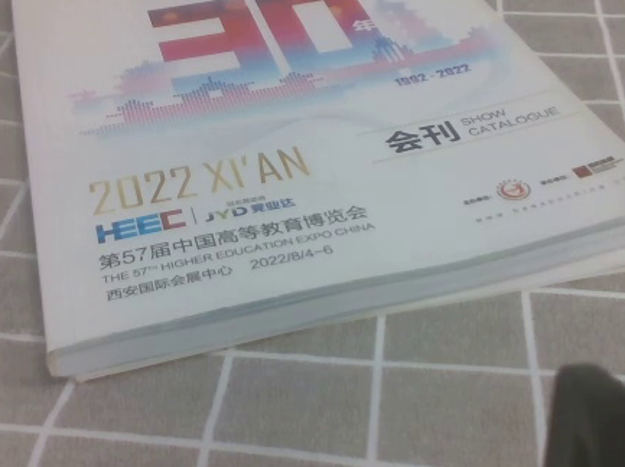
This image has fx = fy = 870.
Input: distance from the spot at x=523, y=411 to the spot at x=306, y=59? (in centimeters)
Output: 18.7 centimeters
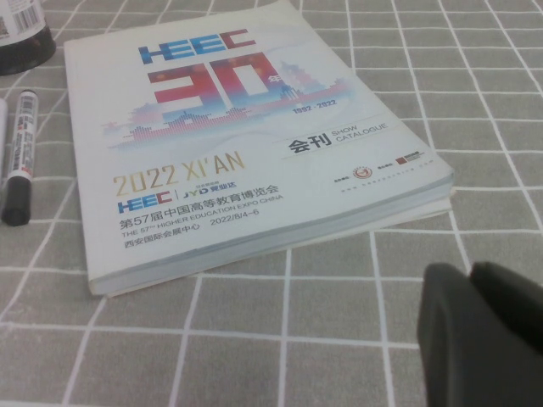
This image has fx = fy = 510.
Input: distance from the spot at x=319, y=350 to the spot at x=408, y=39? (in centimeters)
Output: 34.3 centimeters
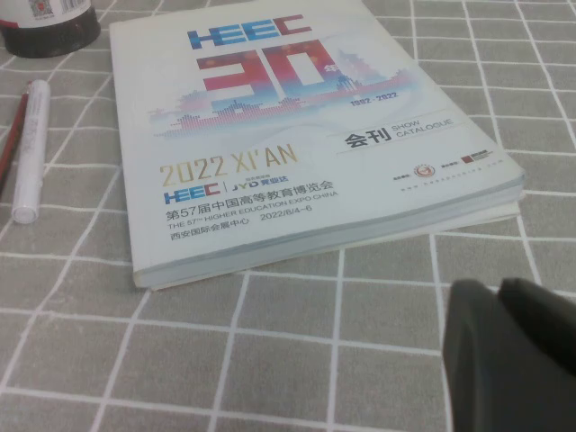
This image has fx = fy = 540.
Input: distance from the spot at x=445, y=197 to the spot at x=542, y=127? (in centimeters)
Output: 12.5 centimeters
